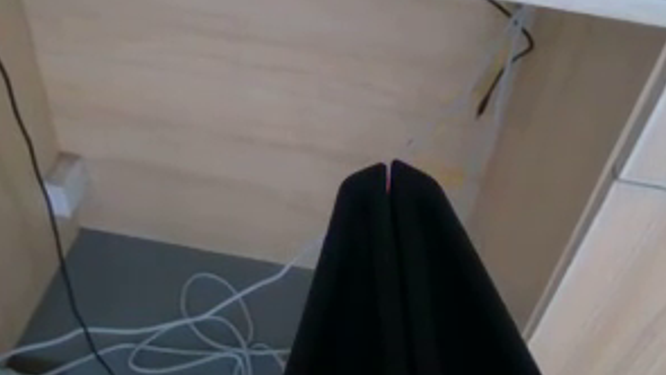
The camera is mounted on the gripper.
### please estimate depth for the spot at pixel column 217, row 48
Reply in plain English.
Along the camera's viewing axis, the spot at pixel column 217, row 48 is 1098 mm out.

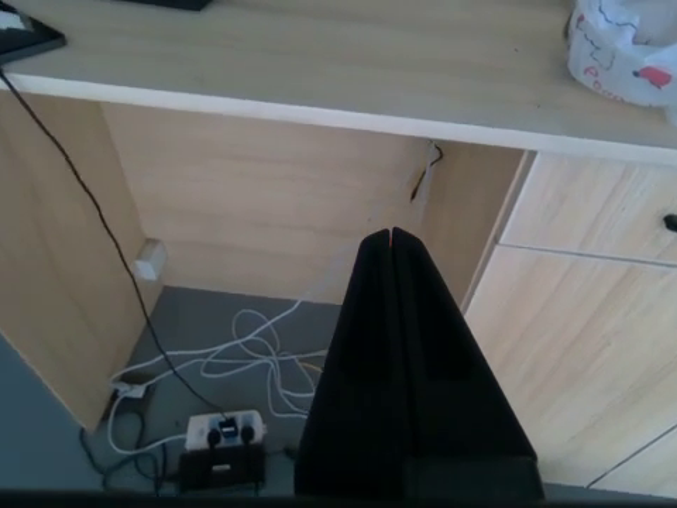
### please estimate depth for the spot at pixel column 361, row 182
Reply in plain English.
Along the camera's viewing axis, the spot at pixel column 361, row 182 is 1068 mm out.

